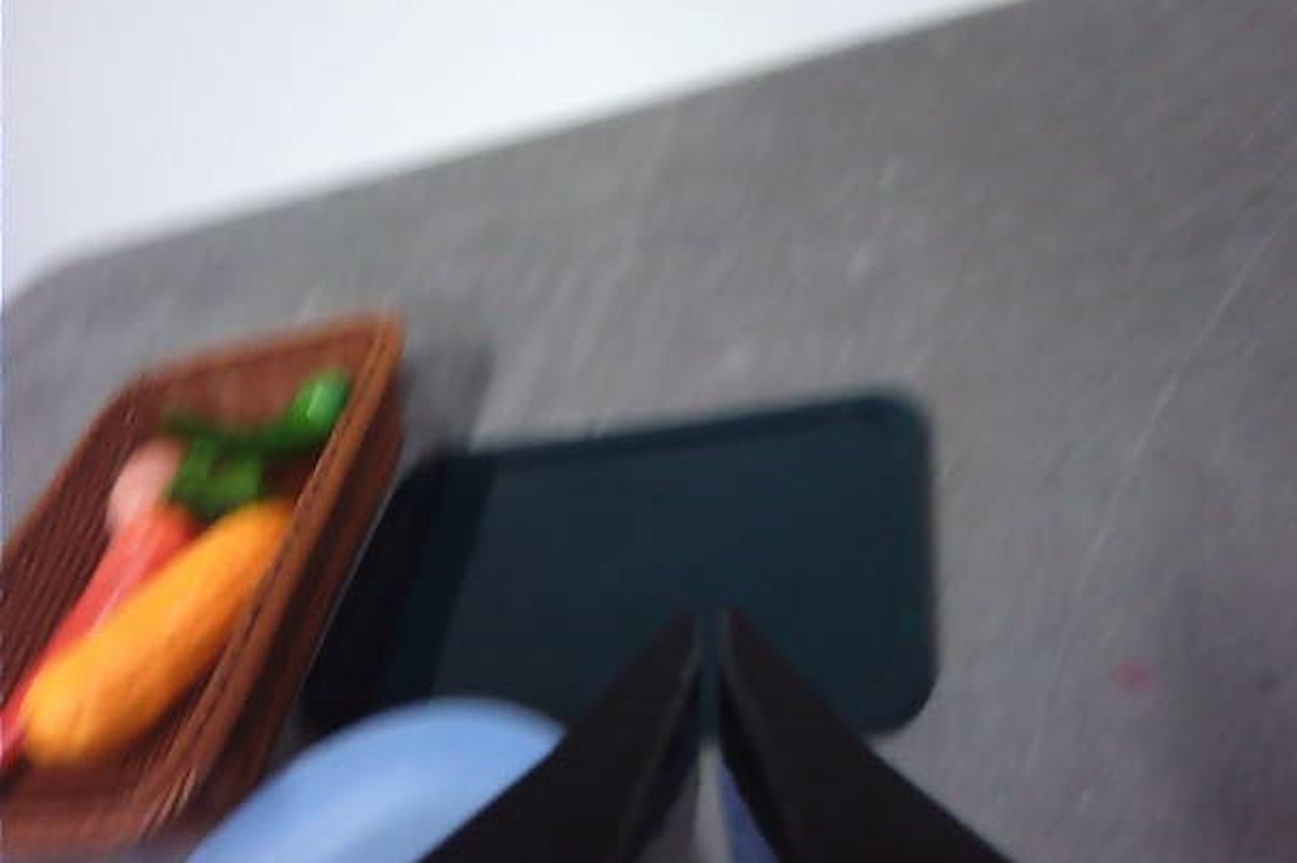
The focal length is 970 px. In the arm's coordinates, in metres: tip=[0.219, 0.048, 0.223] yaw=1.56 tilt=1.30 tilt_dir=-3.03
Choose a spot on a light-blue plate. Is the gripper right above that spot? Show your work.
Light-blue plate: at (379, 793)
Going straight down, the gripper lands: below the image
Gap right in the image ≈ -0.204 m
Gap up in the image ≈ 0.118 m
Image right, in the arm's axes = (cos(yaw), sin(yaw)) = (cos(1.56), sin(1.56)) = (0.011, 1.000)
Image up, in the arm's axes = (-sin(yaw), cos(yaw)) = (-1.000, 0.011)
Move = gap right * image right + gap up * image up = -0.204 * (0.011, 1.000) + 0.118 * (-1.000, 0.011) = (-0.120, -0.203) m
Target = tip + move = (0.219, 0.048) + (-0.120, -0.203) = (0.099, -0.155) m
Distance to move = sqrt((-0.120)^2 + (-0.203)^2) = 0.236 m
Lined up (within 0.02 m)? 0.236 >= 0.02, so no
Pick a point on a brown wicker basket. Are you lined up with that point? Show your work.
Brown wicker basket: at (207, 752)
Going straight down, the gripper lands: below the image
Gap right in the image ≈ -0.245 m
Gap up in the image ≈ 0.117 m
Image right, in the arm's axes = (cos(yaw), sin(yaw)) = (cos(1.56), sin(1.56)) = (0.011, 1.000)
Image up, in the arm's axes = (-sin(yaw), cos(yaw)) = (-1.000, 0.011)
Move = gap right * image right + gap up * image up = -0.245 * (0.011, 1.000) + 0.117 * (-1.000, 0.011) = (-0.120, -0.244) m
Target = tip + move = (0.219, 0.048) + (-0.120, -0.244) = (0.099, -0.196) m
Distance to move = sqrt((-0.120)^2 + (-0.244)^2) = 0.272 m
Lined up (within 0.02 m)? 0.272 >= 0.02, so no
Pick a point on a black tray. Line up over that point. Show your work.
Black tray: at (522, 567)
Going straight down, the gripper lands: below the image
Gap right in the image ≈ -0.162 m
Gap up in the image ≈ 0.217 m
Image right, in the arm's axes = (cos(yaw), sin(yaw)) = (cos(1.56), sin(1.56)) = (0.011, 1.000)
Image up, in the arm's axes = (-sin(yaw), cos(yaw)) = (-1.000, 0.011)
Move = gap right * image right + gap up * image up = -0.162 * (0.011, 1.000) + 0.217 * (-1.000, 0.011) = (-0.219, -0.160) m
Target = tip + move = (0.219, 0.048) + (-0.219, -0.160) = (0.000, -0.112) m
Distance to move = sqrt((-0.219)^2 + (-0.160)^2) = 0.271 m
Already lined up (within 0.02 m)? 0.271 >= 0.02, so no
